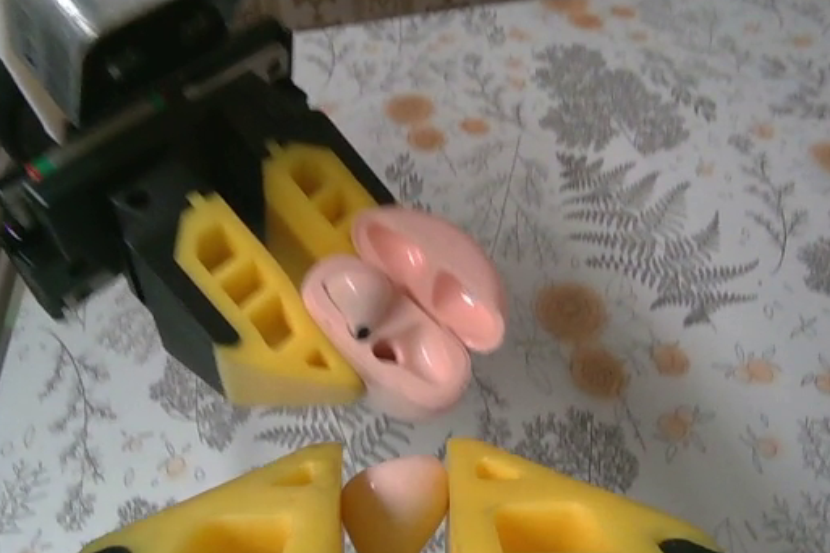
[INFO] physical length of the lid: 1.7 in
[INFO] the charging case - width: 1.7 in
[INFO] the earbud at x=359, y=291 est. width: 0.6 in
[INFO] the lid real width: 0.9 in
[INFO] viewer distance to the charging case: 6.5 in
